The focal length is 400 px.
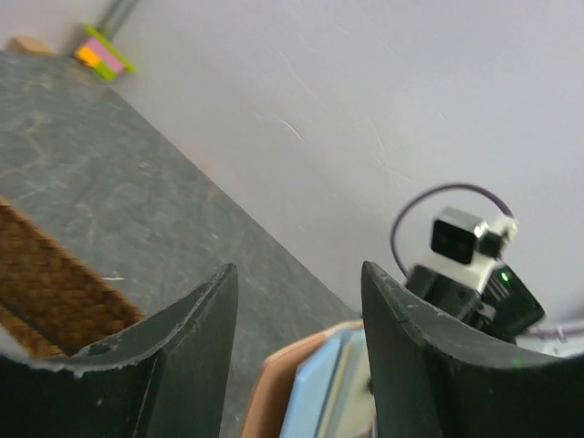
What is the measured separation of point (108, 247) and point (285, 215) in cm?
39.0

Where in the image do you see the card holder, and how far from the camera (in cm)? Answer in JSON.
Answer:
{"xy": [299, 389], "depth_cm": 19.1}

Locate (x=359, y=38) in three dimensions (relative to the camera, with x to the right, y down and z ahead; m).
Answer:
(0.112, -0.300, 0.652)

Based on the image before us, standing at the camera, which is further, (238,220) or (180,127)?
(180,127)

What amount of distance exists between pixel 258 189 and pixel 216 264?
9.60 inches

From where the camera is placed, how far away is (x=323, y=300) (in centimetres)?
71.1

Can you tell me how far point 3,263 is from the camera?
0.947 feet

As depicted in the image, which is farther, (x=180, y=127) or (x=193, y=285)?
(x=180, y=127)

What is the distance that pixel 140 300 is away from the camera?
1.324ft

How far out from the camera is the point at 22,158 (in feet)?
1.389

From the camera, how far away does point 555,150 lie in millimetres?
662

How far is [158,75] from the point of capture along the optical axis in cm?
71.8

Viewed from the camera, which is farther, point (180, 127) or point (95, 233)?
point (180, 127)

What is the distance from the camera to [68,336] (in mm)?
304

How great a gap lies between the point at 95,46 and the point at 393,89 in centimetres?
50.9

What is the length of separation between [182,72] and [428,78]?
0.429 m

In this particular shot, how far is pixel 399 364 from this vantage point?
0.085 metres

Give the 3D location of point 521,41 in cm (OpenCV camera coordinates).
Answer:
(36.9, -28.6, 61.9)
